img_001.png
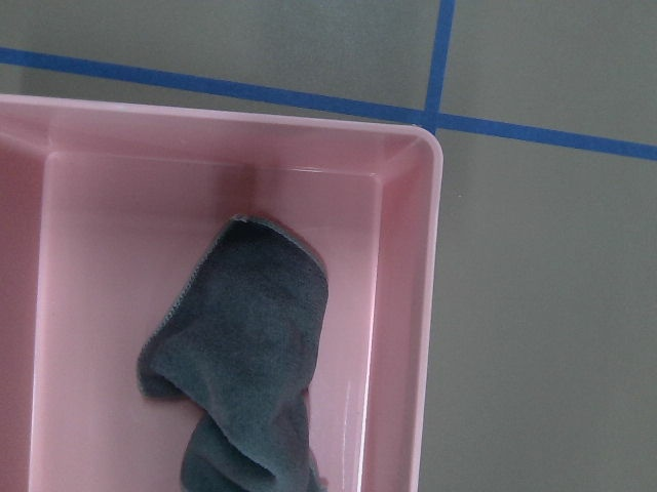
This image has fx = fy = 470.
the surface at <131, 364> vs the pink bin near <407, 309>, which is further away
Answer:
The surface at <131, 364>
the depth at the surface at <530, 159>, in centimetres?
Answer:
33.1 cm
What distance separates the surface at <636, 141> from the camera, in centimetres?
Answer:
33.4 cm
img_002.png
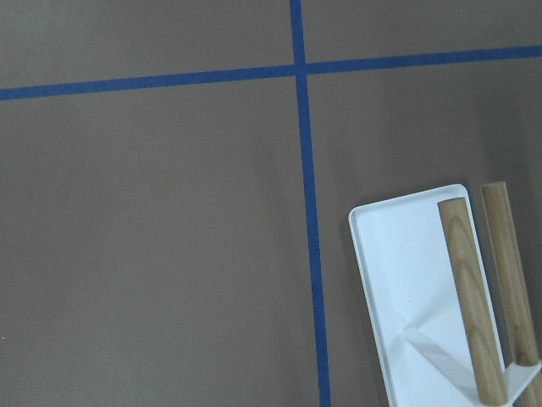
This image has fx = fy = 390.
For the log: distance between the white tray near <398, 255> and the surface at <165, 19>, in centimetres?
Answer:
29.3 cm
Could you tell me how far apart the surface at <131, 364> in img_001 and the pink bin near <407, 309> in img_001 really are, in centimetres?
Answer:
19.2 cm
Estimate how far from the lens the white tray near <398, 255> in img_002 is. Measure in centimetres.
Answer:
34.9 cm
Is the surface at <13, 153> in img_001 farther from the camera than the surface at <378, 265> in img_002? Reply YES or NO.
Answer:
NO
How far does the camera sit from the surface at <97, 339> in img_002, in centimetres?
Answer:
35.3 cm
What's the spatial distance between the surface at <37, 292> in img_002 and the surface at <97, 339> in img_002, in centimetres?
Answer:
6.8 cm
